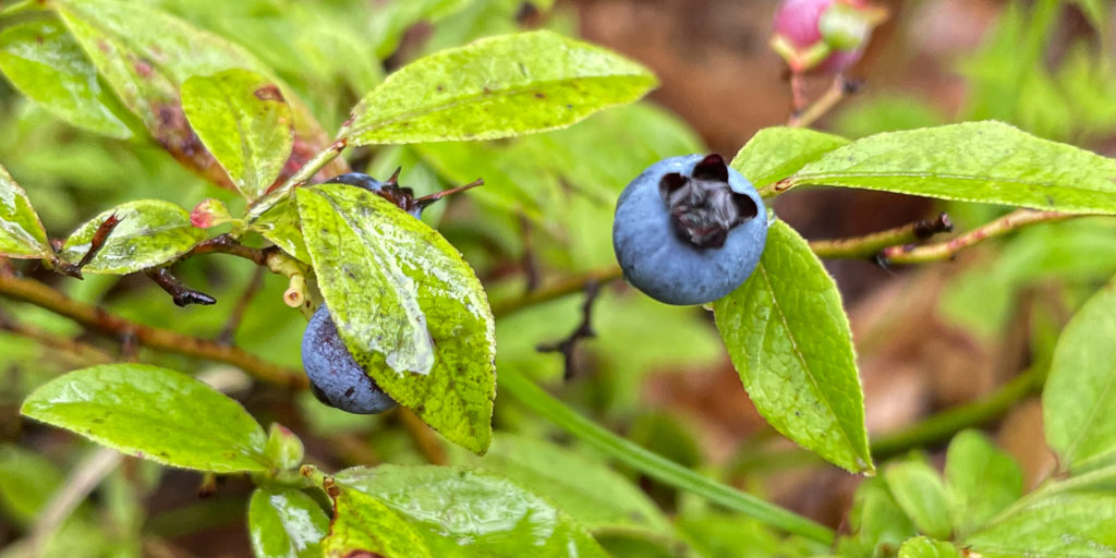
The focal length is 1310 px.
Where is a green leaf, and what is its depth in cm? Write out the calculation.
Position in the image: (497, 92)
Endpoints: (340, 132), (646, 70)
Apparent span = √((646 − 340)² + (132 − 70)²) = 312 px
Actual span ≈ 1.9 cm
Depth = focal length × actual span / apparent span = 1310 × 1.9 / 312 = 8.0 cm
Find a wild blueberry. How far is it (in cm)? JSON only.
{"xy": [689, 230], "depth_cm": 7.1}
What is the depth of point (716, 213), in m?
0.071
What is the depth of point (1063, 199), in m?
0.073
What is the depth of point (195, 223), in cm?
7.5
